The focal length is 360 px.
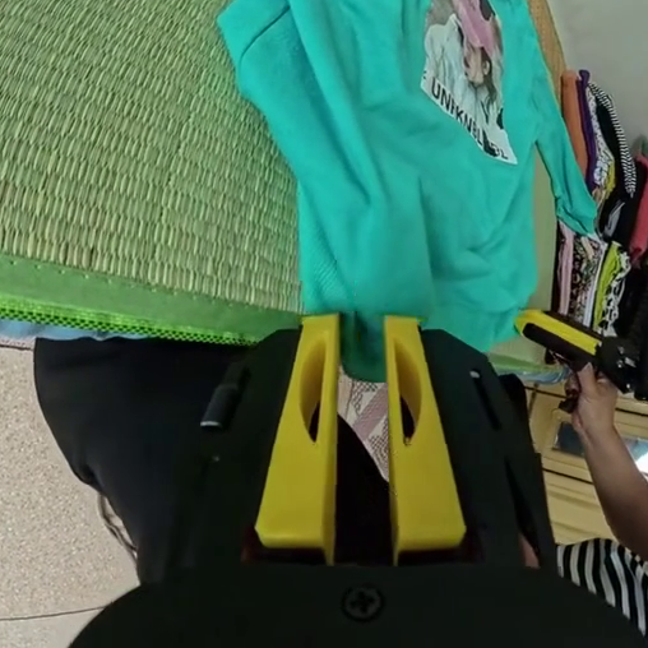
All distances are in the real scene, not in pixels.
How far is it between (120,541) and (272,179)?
42.72 inches

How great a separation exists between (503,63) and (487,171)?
273mm

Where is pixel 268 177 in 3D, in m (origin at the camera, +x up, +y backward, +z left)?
(0.089, -0.209, 0.035)

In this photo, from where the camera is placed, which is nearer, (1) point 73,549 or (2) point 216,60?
(2) point 216,60

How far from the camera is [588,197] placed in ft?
2.93

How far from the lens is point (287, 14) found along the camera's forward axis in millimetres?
166

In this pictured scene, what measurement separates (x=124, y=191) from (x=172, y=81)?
2.57 inches

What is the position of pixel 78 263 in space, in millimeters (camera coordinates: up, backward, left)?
(27, -138, 109)

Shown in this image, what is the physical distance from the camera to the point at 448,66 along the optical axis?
352 mm

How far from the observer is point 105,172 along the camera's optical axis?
0.14 metres

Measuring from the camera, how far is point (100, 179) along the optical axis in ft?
0.46

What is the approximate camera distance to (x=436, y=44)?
329 millimetres

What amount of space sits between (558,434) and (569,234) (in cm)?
135.9

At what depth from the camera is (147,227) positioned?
0.16 meters

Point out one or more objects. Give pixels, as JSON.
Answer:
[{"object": "green long sleeve shirt", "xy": [382, 92]}, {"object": "woven green mat", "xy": [26, 92]}]

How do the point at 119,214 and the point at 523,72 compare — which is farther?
the point at 523,72

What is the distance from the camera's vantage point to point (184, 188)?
17.1 cm
